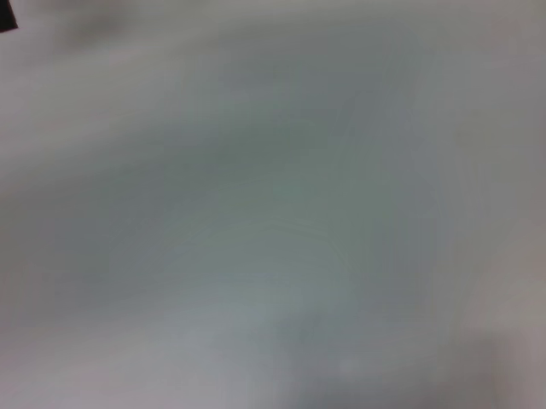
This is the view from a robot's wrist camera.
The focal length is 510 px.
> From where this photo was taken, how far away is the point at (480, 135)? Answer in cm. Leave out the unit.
24.1
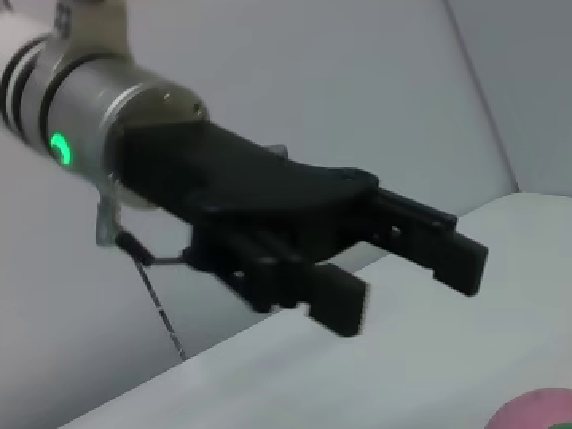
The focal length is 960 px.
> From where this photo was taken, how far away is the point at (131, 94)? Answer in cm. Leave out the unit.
40.7
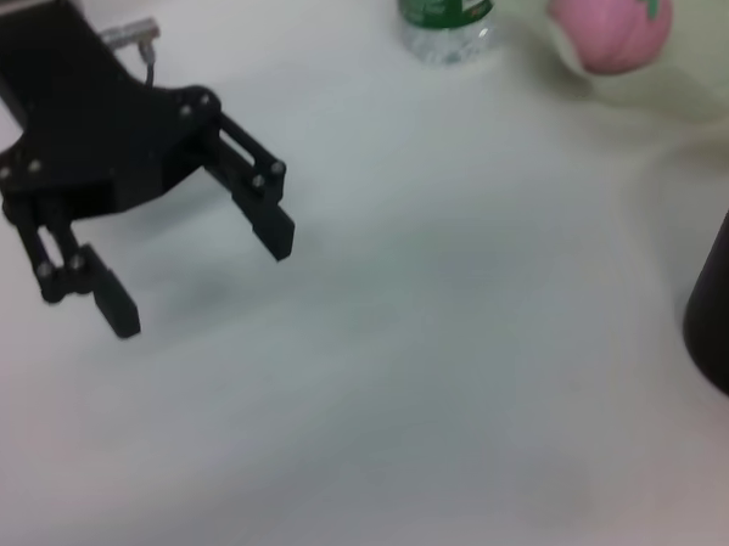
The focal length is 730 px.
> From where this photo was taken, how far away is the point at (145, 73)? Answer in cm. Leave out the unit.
49.5
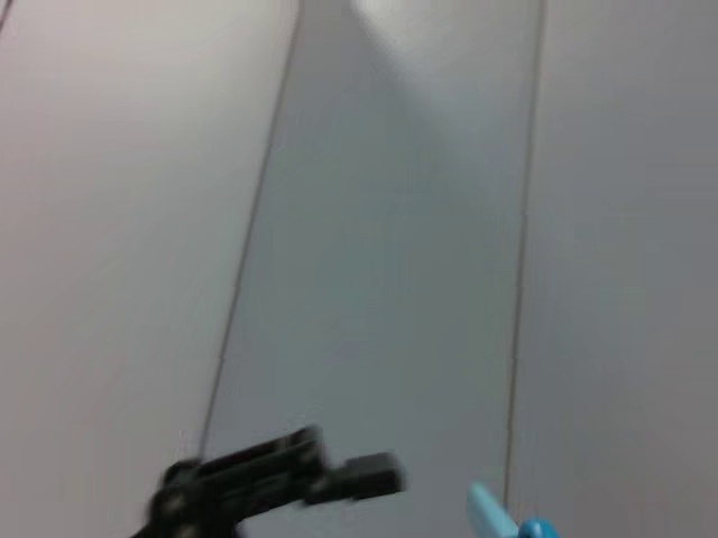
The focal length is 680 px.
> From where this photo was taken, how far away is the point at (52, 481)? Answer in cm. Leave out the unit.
71.3
